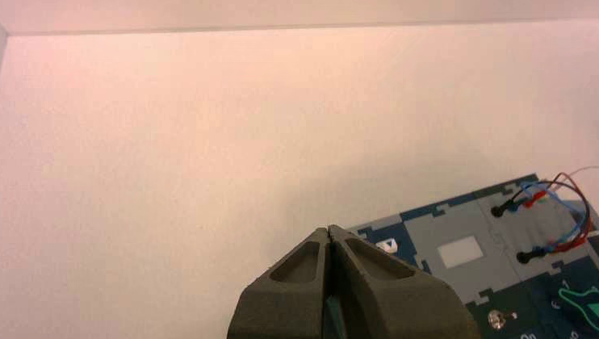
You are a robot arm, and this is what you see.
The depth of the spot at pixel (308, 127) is 21 inches.
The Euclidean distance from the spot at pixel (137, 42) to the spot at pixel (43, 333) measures 17 inches.
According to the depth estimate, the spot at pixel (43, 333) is 14 inches from the camera.
